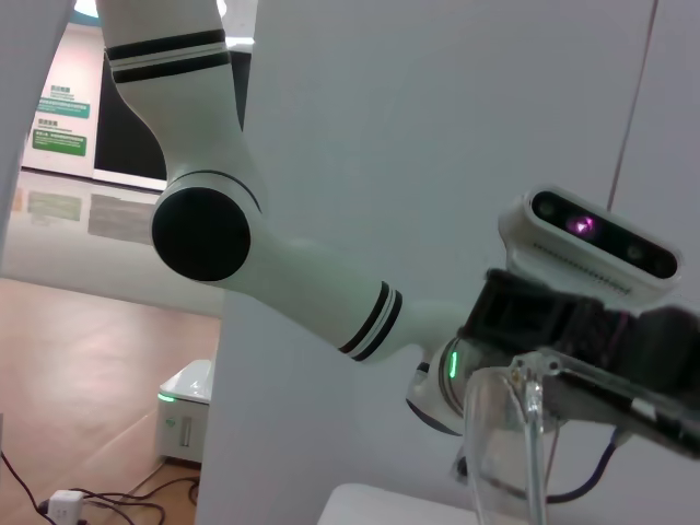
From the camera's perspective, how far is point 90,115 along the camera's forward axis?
17.419 ft

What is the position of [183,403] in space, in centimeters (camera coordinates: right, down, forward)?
(-57.6, 46.0, 220.1)

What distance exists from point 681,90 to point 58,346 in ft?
9.613

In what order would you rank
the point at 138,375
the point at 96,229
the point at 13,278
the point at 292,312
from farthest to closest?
the point at 96,229 > the point at 13,278 > the point at 138,375 > the point at 292,312

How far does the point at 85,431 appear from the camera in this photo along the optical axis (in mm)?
2313

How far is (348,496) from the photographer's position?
2.423 feet

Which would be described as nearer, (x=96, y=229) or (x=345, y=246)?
(x=345, y=246)

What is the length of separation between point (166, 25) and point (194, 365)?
219.8 centimetres

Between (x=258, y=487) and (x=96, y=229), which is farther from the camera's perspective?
(x=96, y=229)

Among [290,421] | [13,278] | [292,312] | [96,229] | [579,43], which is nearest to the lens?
[292,312]

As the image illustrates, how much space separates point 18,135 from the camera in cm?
27.0

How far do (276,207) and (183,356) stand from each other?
254.3 centimetres

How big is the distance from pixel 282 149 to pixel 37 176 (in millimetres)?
5793

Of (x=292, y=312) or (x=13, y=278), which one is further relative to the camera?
(x=13, y=278)

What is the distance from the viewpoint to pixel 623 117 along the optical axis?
647 mm

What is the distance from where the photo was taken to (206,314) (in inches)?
149.66

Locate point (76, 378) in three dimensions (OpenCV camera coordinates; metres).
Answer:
(-1.134, 0.464, 2.694)

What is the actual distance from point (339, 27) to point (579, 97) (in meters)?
0.249

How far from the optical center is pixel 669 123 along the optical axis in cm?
64.1

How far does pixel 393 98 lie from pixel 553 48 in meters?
0.163

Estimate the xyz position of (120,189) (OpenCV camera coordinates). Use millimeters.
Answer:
(-2119, -666, 5972)

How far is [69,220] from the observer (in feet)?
16.366

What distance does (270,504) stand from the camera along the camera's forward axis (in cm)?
81.1
